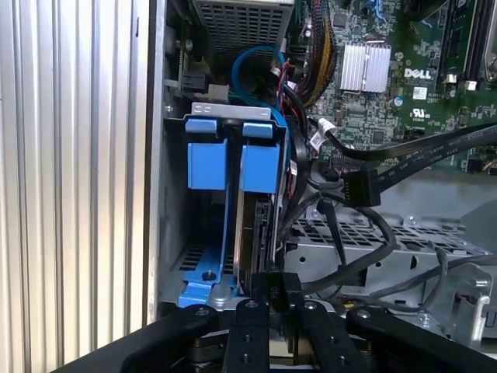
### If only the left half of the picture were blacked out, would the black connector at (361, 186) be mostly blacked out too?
No

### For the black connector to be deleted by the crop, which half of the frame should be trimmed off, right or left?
Right

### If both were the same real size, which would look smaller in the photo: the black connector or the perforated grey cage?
The perforated grey cage

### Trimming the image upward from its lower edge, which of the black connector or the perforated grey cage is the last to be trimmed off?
The perforated grey cage

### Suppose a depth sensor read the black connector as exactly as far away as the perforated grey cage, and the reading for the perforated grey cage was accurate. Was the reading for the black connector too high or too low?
Too high

